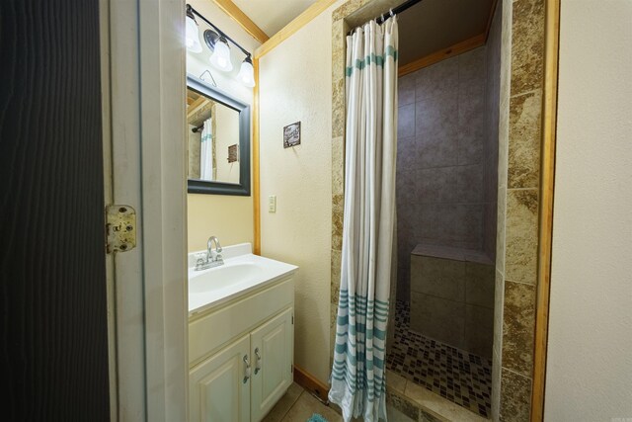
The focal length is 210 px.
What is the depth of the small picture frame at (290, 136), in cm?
129.6
